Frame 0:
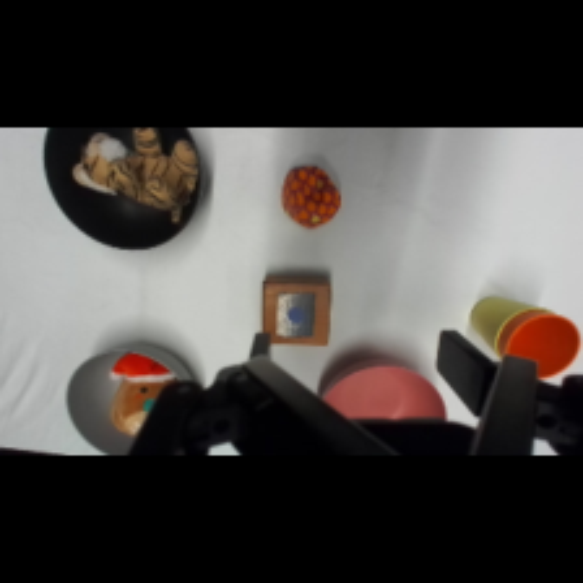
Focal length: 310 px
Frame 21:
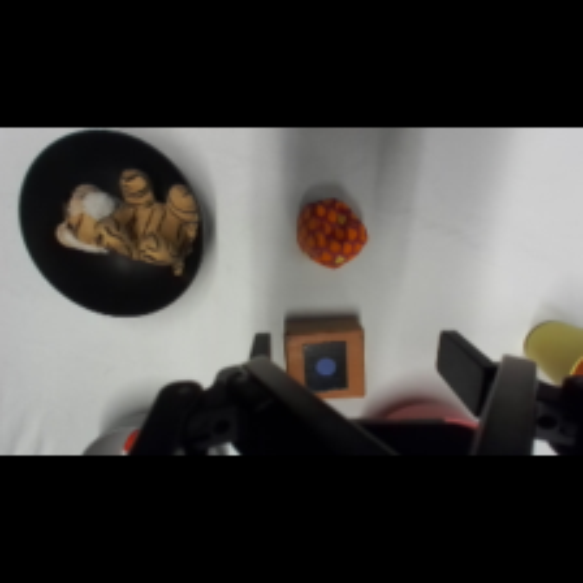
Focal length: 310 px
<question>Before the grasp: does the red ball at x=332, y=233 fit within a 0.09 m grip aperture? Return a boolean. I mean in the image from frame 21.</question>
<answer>True</answer>
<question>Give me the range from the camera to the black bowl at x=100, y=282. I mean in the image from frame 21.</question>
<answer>About 0.347 m.</answer>
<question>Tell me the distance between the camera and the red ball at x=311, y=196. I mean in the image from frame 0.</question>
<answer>It's roughly 0.367 m from the lens.</answer>
